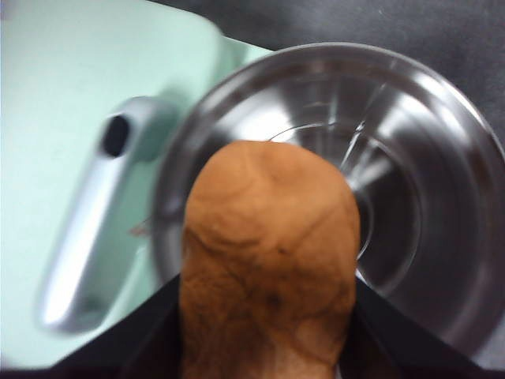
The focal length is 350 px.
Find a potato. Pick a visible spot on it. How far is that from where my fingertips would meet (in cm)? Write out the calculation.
Where the fingertips would meet: pixel (261, 273), depth ≈ 12.3 cm
Potato: pixel (268, 260), depth ≈ 7.8 cm
Ahead = object depth - fingertip depth = 7.8 - 12.3 = -4.5 cm
Right of the fingertips ≈ 0.1 cm
Down from the fingertips ≈ -1.4 cm
Straight-line distance = √(ahead² + right² + down²) = √((-4.5)² + 0.1² + (-1.4)²) = 4.7 cm
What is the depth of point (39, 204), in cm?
23.2
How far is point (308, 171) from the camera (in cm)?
8.7
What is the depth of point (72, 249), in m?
0.185
